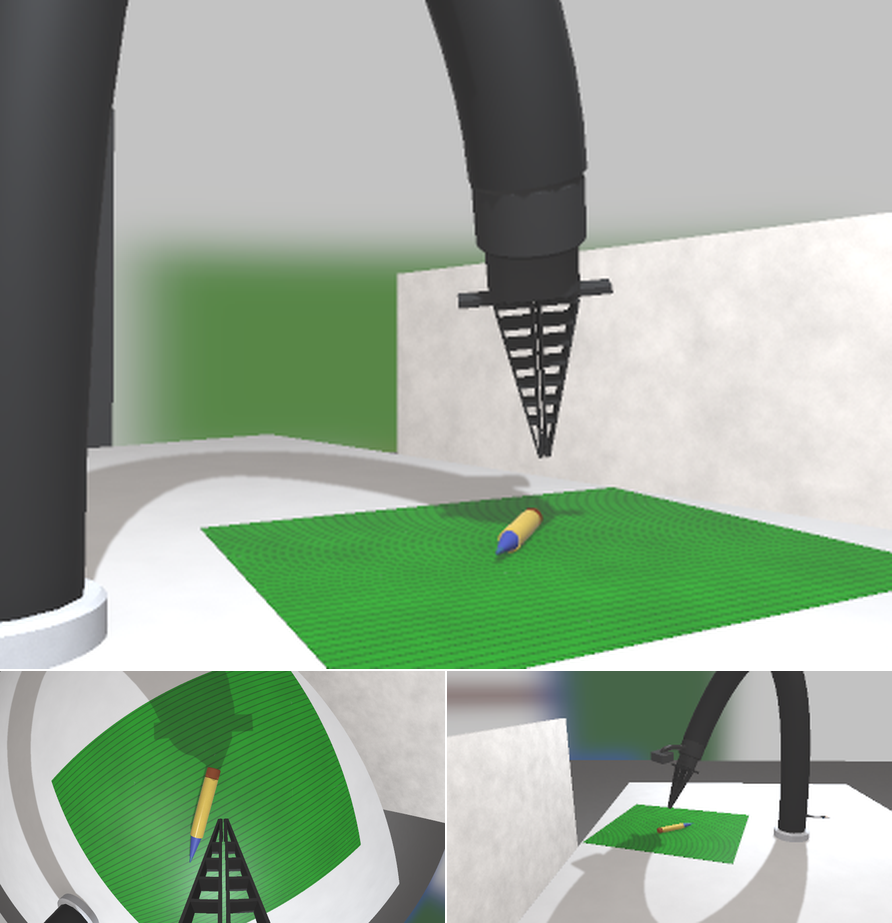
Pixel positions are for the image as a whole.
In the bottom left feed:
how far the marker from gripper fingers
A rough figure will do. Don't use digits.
Five centimetres
